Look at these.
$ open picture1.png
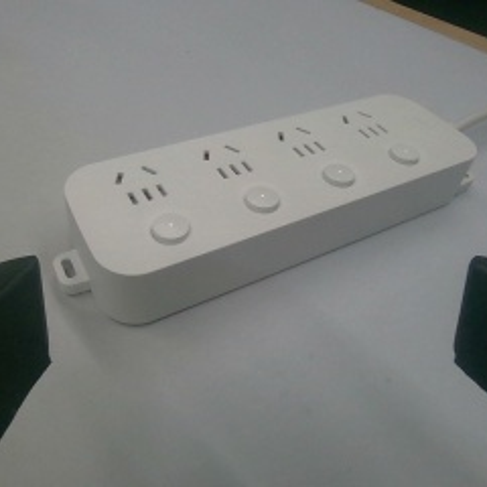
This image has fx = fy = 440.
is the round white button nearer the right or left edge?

left

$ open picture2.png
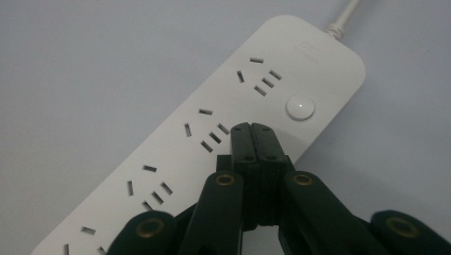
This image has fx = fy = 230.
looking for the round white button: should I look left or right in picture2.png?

right

